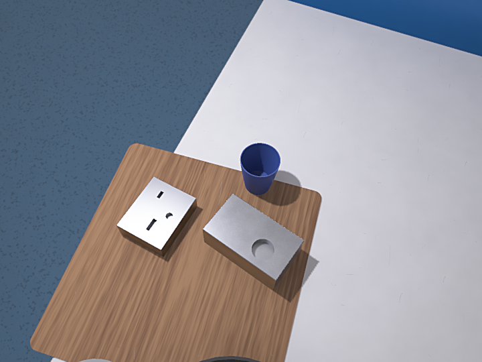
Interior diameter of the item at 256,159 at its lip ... 47 millimetres
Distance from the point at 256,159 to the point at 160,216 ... 143 millimetres
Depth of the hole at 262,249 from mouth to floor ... 10 millimetres
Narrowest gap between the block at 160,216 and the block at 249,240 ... 33 millimetres
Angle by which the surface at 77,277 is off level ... 0°
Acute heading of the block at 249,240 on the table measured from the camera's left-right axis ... 36°
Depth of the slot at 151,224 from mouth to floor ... 8 millimetres
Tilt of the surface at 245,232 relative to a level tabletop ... 0°
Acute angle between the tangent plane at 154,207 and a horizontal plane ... 0°
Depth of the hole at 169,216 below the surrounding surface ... 7 millimetres
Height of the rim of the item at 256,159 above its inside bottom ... 54 millimetres
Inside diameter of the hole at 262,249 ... 26 millimetres
